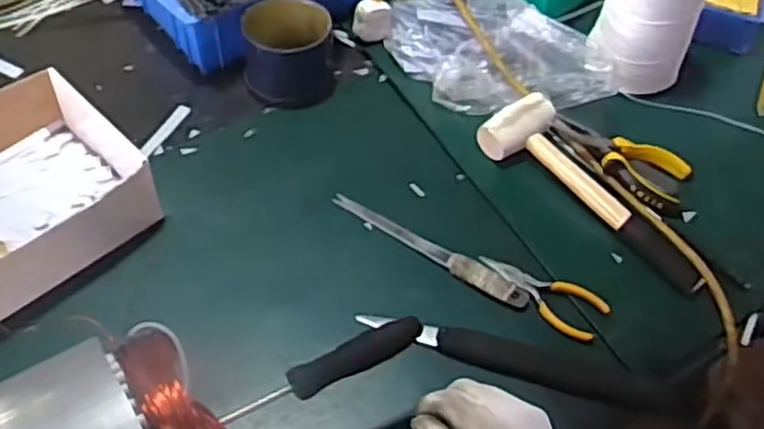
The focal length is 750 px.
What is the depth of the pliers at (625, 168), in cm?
77.0
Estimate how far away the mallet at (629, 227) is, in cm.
73.7
